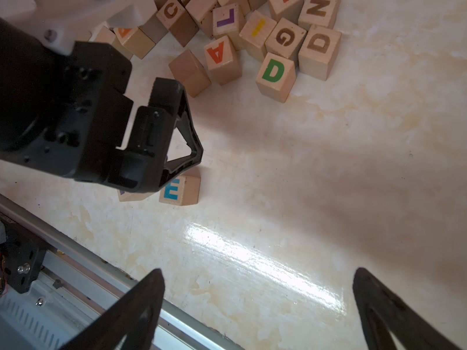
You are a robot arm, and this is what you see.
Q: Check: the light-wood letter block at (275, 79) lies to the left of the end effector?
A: no
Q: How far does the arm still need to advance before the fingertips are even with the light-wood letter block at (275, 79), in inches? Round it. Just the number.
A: 6
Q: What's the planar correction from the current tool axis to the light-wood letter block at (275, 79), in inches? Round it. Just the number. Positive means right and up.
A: (1, 3)
